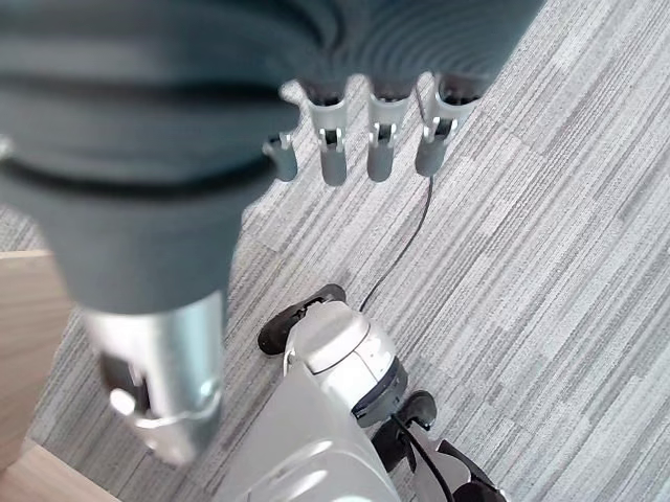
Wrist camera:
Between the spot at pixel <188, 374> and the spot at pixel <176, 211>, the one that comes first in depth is the spot at pixel <176, 211>.
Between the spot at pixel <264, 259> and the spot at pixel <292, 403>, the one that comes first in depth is the spot at pixel <292, 403>.
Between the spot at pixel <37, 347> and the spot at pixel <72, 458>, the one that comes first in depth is the spot at pixel <37, 347>.
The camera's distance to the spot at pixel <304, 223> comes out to 0.582 m.
